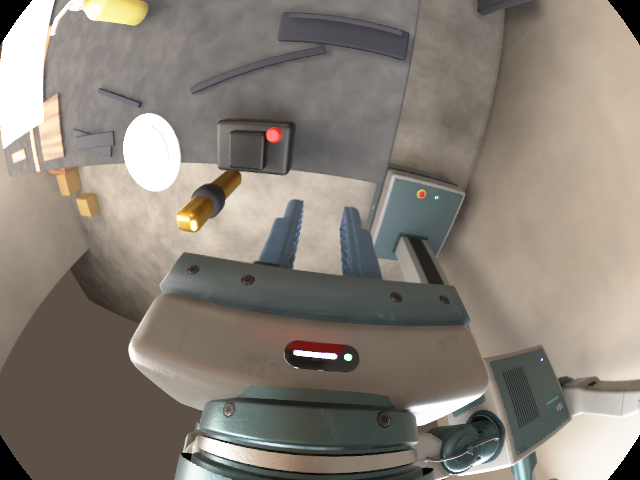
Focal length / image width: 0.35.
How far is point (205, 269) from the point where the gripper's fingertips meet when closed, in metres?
0.105

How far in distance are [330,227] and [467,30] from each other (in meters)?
1.544

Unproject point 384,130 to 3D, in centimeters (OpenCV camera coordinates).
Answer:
(11.7, -19.8, 36.4)

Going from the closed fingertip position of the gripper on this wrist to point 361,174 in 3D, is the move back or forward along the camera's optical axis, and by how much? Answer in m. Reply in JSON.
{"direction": "forward", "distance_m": 0.253}

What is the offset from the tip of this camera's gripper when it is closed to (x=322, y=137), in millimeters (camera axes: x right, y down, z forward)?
(3, -166, 215)

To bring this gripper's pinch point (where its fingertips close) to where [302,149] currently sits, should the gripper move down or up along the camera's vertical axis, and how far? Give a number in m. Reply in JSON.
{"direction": "up", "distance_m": 0.148}

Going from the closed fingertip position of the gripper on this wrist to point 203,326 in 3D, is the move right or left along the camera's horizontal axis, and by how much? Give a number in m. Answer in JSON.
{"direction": "left", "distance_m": 0.033}

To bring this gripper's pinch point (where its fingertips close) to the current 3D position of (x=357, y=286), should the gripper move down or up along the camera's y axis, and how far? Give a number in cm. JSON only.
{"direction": "down", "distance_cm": 3.4}

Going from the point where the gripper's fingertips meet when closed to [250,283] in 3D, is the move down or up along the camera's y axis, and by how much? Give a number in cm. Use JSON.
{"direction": "down", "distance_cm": 3.2}

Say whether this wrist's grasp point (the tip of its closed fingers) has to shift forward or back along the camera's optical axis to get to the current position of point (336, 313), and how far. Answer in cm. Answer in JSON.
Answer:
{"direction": "back", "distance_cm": 9.8}

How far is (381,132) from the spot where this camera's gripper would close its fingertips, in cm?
29.1

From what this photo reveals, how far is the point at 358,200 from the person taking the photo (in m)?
1.338

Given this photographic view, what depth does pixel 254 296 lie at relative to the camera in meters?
0.066

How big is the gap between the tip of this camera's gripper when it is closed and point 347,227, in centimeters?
3.4

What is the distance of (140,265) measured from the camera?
1773mm

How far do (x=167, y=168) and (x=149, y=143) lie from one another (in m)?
0.075

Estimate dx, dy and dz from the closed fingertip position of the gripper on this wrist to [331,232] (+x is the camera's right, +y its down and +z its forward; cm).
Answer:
(7.3, -3.1, 131.3)

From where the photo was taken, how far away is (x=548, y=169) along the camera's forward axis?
1.892 ft

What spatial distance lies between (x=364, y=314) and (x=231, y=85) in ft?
1.418

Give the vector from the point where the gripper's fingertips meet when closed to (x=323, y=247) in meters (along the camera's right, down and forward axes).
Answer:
(0.022, 0.069, 1.384)
